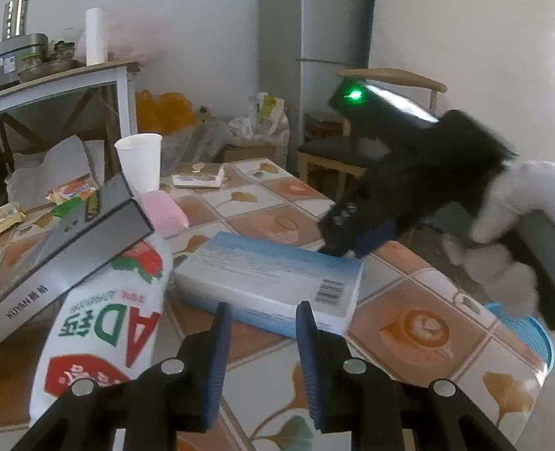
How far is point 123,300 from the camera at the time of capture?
14.6 cm

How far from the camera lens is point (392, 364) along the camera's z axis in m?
0.176

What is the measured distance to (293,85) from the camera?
5.689 ft

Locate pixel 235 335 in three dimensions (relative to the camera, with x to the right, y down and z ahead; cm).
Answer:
(-3.0, 7.8, 20.1)

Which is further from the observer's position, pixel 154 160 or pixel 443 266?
pixel 443 266

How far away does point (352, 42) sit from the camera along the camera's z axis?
5.391 ft

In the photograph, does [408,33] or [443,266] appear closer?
[443,266]

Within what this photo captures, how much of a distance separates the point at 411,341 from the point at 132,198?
20.7 cm

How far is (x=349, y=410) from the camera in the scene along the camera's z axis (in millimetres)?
66

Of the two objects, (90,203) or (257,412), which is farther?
(90,203)

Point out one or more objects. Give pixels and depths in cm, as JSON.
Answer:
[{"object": "worktop", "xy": [434, 328], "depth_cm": 20.3}, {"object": "blue box", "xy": [268, 279], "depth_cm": 20.8}, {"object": "white bag", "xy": [103, 333], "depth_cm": 12.1}]

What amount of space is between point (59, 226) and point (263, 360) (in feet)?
0.542

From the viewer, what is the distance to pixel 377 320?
214mm

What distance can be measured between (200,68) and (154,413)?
2251 millimetres

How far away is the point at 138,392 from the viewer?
60 millimetres

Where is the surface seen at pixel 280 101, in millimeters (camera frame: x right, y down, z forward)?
(26, -761, 1733)

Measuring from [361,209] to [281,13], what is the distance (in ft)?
6.505

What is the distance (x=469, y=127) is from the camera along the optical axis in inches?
4.69
